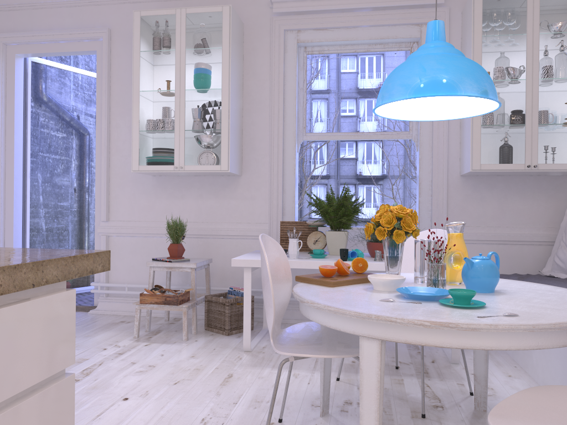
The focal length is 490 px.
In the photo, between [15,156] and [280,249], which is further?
[15,156]

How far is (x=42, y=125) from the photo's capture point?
4.96 meters

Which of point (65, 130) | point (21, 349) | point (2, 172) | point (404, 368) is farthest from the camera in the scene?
point (65, 130)

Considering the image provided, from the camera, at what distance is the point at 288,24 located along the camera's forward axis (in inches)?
164

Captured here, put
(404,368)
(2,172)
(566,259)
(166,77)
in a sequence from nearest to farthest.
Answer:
(404,368)
(566,259)
(166,77)
(2,172)

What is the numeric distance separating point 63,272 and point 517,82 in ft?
11.4

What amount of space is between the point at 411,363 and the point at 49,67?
4.46 metres

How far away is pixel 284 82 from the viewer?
13.8ft

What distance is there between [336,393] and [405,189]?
513cm

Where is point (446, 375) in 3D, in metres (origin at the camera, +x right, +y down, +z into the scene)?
(0.93, 0.94, 2.82)

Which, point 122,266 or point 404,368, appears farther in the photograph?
point 122,266

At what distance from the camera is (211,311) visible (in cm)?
380

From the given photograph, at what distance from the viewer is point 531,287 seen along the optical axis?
203 cm

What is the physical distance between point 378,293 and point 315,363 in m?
1.33

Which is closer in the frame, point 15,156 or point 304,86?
point 304,86

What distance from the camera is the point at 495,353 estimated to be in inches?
129

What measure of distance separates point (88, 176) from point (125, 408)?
3.64 m

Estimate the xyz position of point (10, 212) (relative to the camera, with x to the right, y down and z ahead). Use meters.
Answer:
(-2.58, 0.00, 4.64)

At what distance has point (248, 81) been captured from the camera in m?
4.22

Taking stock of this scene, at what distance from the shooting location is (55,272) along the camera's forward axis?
89cm

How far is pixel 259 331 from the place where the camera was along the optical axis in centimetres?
381

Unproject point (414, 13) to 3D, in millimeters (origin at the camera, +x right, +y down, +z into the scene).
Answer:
(1063, -1616, 3986)

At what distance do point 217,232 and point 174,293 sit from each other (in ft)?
2.63
